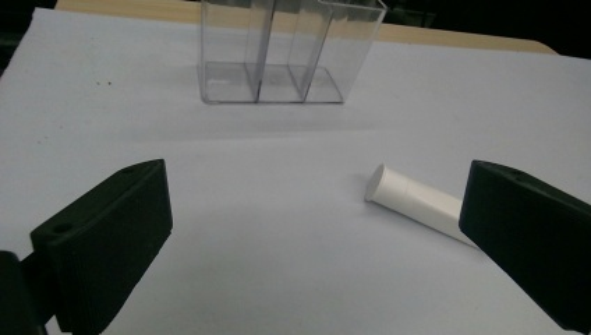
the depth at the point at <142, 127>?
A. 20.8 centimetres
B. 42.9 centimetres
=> A
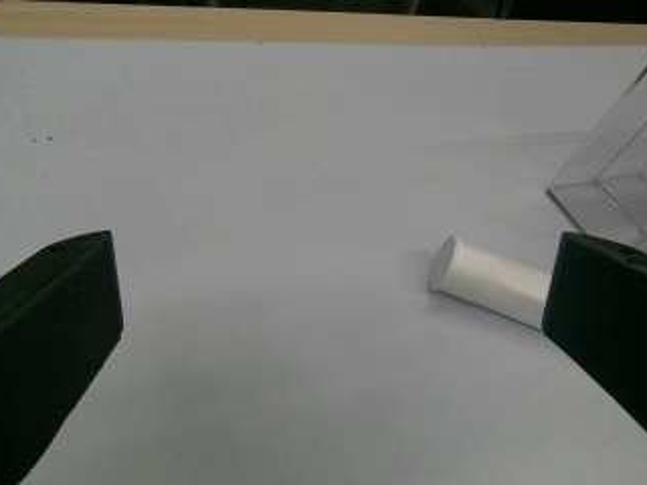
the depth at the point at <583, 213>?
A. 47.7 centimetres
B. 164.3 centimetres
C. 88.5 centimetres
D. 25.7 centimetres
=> D
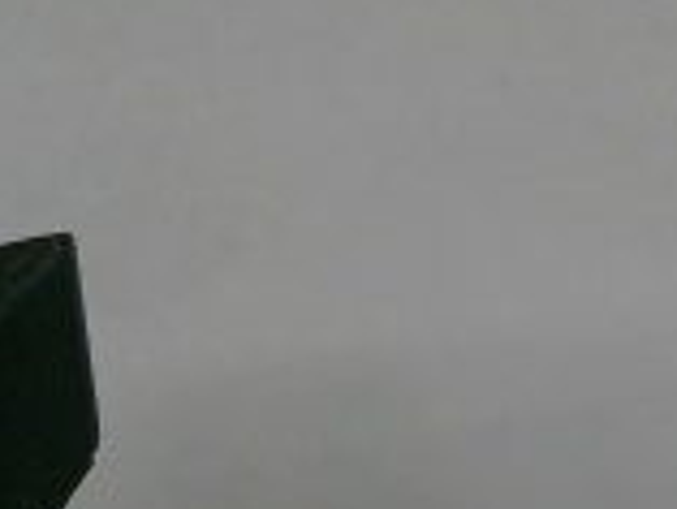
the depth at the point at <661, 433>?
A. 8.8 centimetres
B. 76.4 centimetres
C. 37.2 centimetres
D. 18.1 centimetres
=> D
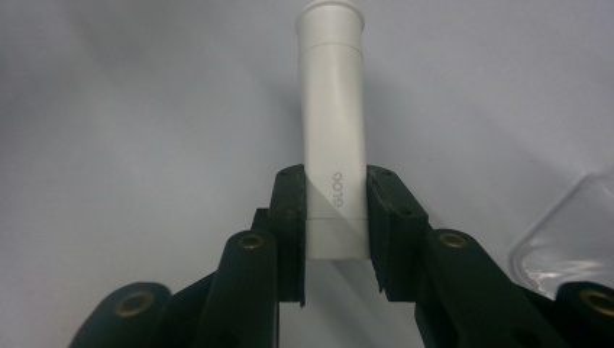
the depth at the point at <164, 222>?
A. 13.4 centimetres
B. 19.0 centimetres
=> A
